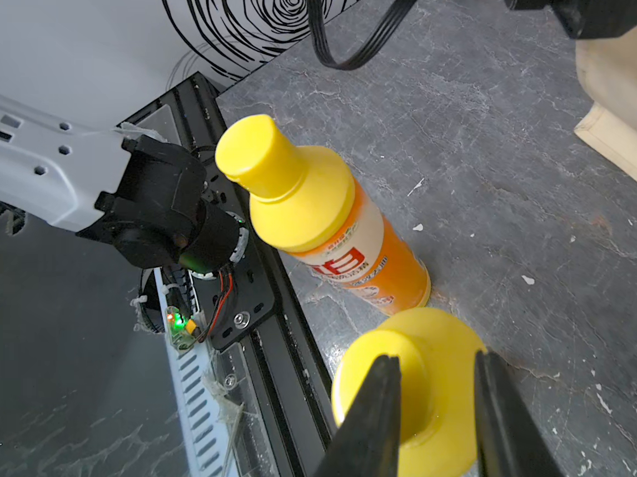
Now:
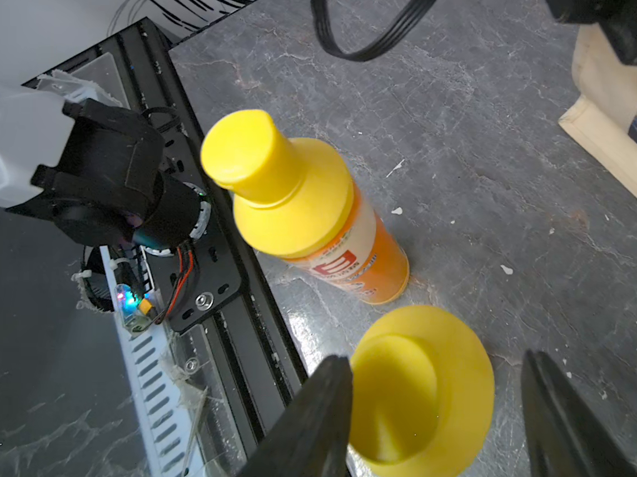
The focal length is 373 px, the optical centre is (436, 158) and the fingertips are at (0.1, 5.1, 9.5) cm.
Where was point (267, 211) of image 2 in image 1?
[273, 205]
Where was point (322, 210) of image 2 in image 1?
[324, 205]
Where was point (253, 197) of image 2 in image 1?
[259, 191]
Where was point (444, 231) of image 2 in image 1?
[464, 244]
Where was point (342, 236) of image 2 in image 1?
[346, 232]
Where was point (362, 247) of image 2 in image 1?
[370, 248]
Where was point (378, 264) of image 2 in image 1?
[391, 269]
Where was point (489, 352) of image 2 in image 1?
[513, 364]
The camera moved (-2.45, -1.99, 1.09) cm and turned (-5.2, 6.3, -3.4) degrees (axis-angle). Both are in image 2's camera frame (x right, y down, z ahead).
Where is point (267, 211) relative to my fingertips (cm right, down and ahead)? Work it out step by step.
Match in image 1: (273, 205)
Lens distortion: small
Corrected for the turn = (273, 205) rotated by (5.2, -6.3, 3.4) degrees = (221, 161)
Disparity in y = 161 - 211 = -50 px
Pixels from centre = 161 - 158 = 3 px
Depth = (focal length * move down - pixels from centre * move ahead) / disparity = (373 * (-1.99) - 3 * 1.09) / (-50) = (-742.27 - 3.27) / (-50) = -745.54 / (-50) = 14.9 cm
Right of the camera = (x - centre x) * depth / focal length = (267 - 436) * 14.9 / 373 = -6.8 cm
Down from the camera = (y - centre y) * depth / focal length = (211 - 158) * 14.9 / 373 = 2.1 cm
Offset = (right, down, depth) - fingertips = (-6.8, 2.1, 14.9) - (0.1, 5.1, 9.5) = (-6.9, -3.0, 5.4) cm
If I closed now, would that point be between the fingertips? no
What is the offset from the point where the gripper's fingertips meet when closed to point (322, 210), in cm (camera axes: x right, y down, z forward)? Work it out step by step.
Match in image 1: (324, 205)
Lens distortion: small
Corrected for the turn = (324, 205) rotated by (5.2, -6.3, 3.4) degrees = (277, 164)
Disparity in y = 164 - 210 = -46 px
Pixels from centre = 164 - 158 = 6 px
Depth = (focal length * move down - pixels from centre * move ahead) / disparity = (373 * (-1.99) - 6 * 1.09) / (-46) = (-742.27 - 6.54) / (-46) = -748.81 / (-46) = 16.3 cm
Right of the camera ~ -5.0 cm
Down from the camera ~ 2.1 cm
Offset = (right, down, depth) - fingertips = (-5.0, 2.1, 16.3) - (0.1, 5.1, 9.5) = (-5.1, -3.0, 6.8) cm
If I closed now, would that point be between the fingertips? no
